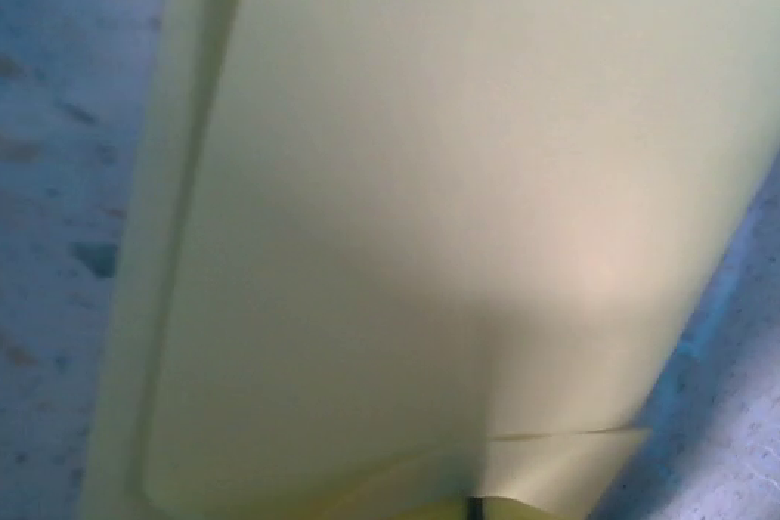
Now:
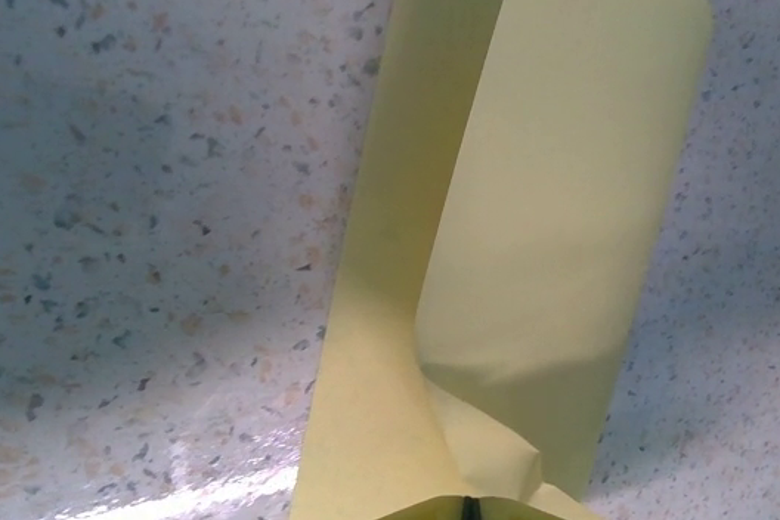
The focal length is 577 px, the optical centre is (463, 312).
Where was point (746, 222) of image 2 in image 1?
out of view
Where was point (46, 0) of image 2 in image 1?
out of view
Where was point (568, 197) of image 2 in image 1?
[590, 127]
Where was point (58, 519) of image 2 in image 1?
out of view
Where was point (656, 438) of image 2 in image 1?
[644, 466]
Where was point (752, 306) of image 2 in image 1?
out of view
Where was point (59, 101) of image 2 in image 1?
out of view
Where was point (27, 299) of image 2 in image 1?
out of view
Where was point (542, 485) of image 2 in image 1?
out of view
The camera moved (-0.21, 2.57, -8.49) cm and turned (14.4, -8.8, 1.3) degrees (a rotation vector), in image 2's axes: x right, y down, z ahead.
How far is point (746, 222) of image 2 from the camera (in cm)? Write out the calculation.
In image 1: out of view, so can't triangulate
Depth by eye ≈ 20.5 cm
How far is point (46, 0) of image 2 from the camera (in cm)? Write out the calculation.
In image 1: out of view, so can't triangulate
Depth by eye ≈ 9.0 cm
